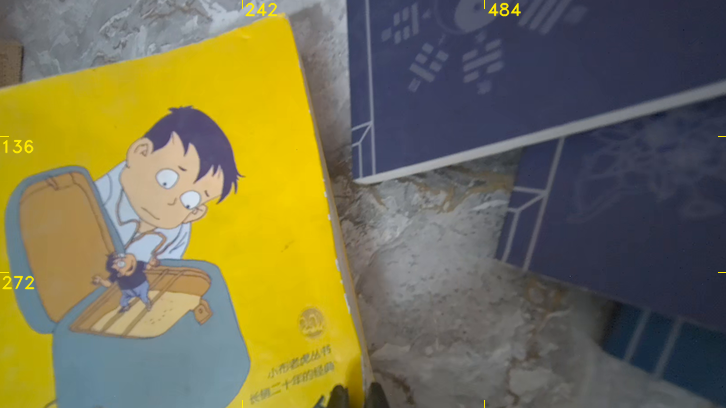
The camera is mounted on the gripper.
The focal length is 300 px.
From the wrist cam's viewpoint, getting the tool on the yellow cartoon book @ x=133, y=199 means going up.
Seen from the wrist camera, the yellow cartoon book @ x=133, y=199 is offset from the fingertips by 8.8 centimetres left.
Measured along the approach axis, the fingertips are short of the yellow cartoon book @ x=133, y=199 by 4.6 centimetres.
